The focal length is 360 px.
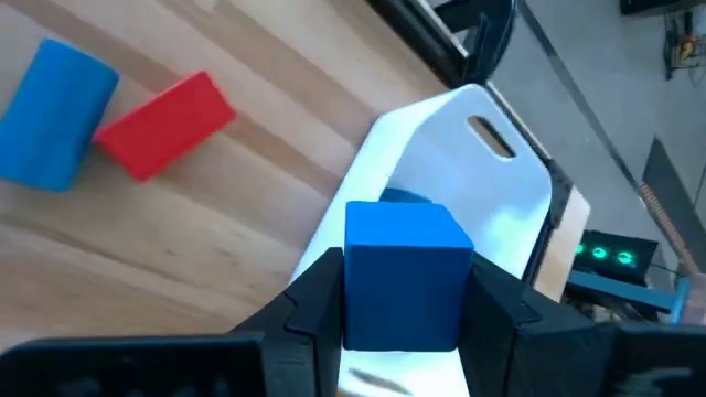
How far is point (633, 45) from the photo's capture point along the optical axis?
306.7 cm

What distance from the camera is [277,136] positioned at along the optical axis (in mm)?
241

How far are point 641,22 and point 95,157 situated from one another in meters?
4.210

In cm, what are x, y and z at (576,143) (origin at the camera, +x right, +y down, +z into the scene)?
(161.9, -41.9, 266.0)

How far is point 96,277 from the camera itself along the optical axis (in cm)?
19.1

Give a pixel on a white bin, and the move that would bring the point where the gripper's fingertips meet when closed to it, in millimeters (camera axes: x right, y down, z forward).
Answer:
(363, 167), offset (-8, -42, 146)

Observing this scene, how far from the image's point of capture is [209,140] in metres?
0.216

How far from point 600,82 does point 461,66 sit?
124.62 inches

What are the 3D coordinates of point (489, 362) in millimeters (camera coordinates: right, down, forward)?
(26, 33, 71)

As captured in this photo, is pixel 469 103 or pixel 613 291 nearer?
pixel 469 103

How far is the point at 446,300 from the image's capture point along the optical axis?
0.086 meters

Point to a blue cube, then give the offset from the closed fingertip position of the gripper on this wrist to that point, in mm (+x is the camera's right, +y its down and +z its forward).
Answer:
(402, 259), offset (-1, -5, -26)

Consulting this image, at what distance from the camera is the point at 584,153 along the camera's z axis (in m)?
2.744

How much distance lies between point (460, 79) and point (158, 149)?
248 mm

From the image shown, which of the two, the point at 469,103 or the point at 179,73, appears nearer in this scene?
the point at 179,73

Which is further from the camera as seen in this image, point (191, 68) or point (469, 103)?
point (469, 103)

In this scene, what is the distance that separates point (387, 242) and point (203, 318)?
188mm

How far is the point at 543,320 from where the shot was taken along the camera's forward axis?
62 mm

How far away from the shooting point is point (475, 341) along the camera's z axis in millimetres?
77
